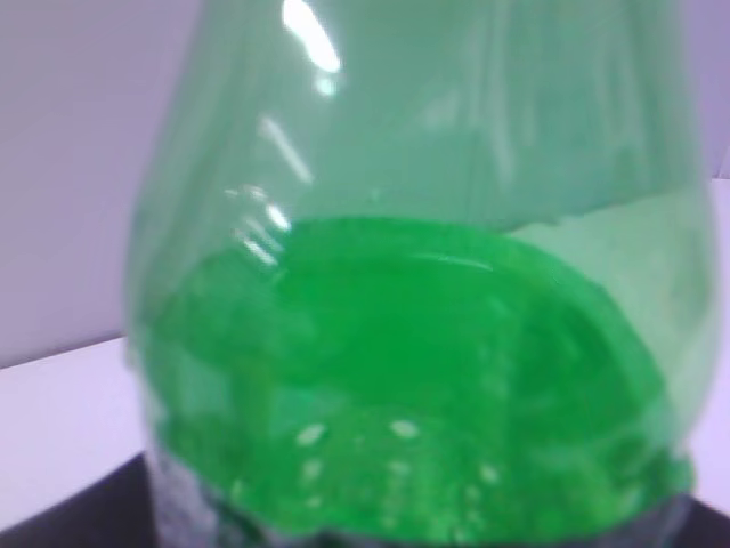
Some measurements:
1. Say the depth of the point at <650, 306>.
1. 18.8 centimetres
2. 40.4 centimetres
2
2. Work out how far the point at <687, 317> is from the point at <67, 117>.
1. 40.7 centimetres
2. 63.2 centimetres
1
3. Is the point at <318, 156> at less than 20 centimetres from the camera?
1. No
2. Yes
1
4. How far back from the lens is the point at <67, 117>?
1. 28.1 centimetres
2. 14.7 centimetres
1
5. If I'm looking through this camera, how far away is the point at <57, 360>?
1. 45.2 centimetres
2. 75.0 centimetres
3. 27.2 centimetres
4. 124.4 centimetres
3
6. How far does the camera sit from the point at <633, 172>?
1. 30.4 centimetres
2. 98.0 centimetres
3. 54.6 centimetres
3
